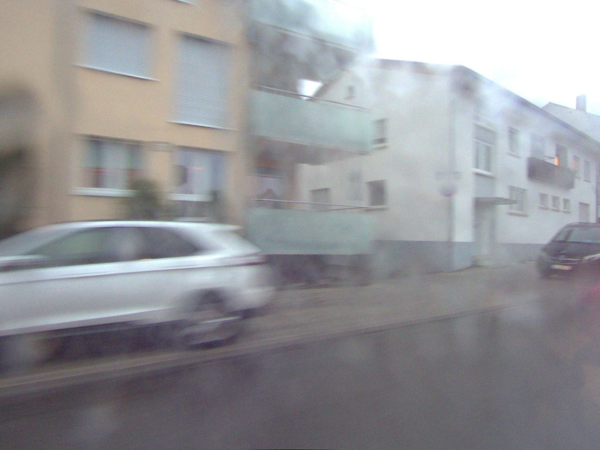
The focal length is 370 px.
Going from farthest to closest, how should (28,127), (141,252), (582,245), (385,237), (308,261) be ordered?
1. (385,237)
2. (582,245)
3. (308,261)
4. (28,127)
5. (141,252)

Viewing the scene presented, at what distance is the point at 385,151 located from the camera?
1694cm

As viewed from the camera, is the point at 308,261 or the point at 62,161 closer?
the point at 62,161

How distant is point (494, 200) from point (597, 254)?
566 cm

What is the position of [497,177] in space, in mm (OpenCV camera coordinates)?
(9209, -2115, 17372)

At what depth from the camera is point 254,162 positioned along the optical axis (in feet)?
38.1

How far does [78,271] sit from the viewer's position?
421 centimetres

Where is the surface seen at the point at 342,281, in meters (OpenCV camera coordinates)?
(1.18, 1.48, 10.14)

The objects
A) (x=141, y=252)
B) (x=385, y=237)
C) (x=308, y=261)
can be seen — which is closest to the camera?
(x=141, y=252)

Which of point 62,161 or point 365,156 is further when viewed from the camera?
point 365,156

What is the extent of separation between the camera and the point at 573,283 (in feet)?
39.2

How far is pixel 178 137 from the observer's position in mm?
9076

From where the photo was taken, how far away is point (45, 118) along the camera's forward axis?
786 centimetres

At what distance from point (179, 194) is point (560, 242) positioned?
476 inches

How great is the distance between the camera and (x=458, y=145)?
50.4ft

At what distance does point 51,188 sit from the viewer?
7912mm

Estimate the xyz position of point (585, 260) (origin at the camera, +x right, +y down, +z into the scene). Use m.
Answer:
(9.03, 1.07, 11.82)

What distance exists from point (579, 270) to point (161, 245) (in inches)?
498

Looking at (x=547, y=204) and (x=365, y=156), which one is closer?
(x=365, y=156)

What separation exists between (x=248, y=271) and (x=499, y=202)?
15943mm

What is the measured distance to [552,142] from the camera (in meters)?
22.6

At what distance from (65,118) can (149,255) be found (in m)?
5.34

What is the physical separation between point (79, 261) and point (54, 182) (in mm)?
4819
